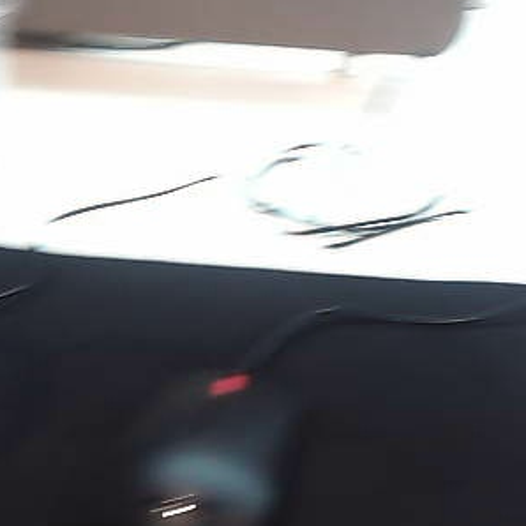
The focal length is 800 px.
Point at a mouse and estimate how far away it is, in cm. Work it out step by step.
Location: (219, 435)
Opposite edges: (138, 429), (282, 496)
Size in pixels = sqrt((282 - 138)^2 + (496 - 429)^2) = 159 px
Actual size: about 5.6 cm
Distance from the camera = focal length * actual size / size in pixels = 800 * 5.6 / 159 = 28.2 cm
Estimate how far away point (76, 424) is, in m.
0.324
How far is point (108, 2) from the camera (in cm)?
71.5
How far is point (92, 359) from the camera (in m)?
0.360
